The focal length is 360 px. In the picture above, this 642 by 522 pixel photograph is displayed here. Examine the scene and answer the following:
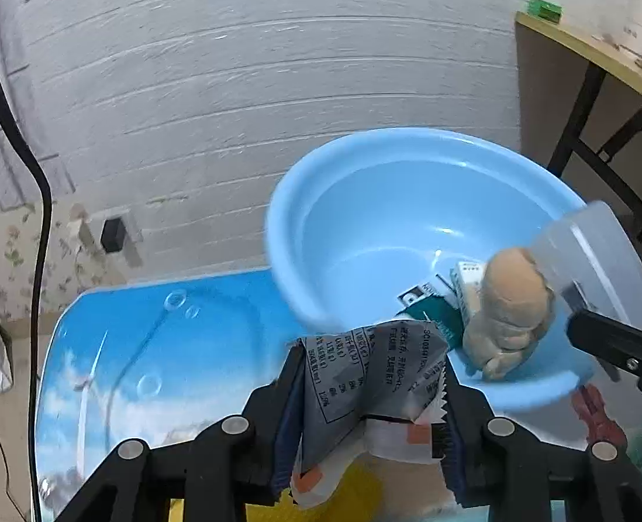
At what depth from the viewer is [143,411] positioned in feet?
0.75

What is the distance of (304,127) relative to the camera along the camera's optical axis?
2.067 feet

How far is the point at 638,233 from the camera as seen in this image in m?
1.06

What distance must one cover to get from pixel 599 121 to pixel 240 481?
1037 mm

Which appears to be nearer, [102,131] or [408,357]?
[408,357]

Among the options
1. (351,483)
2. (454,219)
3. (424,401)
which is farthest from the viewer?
(454,219)

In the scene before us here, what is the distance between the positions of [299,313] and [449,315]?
144 mm

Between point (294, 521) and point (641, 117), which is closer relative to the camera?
point (294, 521)

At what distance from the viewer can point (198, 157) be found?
2.060ft

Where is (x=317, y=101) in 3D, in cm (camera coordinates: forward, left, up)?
(59.5, 1.1, 28.3)

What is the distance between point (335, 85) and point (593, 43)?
47.6cm

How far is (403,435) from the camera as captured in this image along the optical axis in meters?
0.10

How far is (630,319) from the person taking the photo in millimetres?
117

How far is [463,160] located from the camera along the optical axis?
0.30 m

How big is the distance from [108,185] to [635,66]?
976mm

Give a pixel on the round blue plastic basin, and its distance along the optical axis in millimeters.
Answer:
(363, 219), 313 millimeters

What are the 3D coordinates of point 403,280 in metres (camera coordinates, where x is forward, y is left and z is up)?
(0.304, -0.071, -0.016)

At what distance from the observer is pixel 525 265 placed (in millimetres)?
155

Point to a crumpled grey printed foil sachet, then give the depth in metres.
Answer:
(372, 383), 0.106 metres
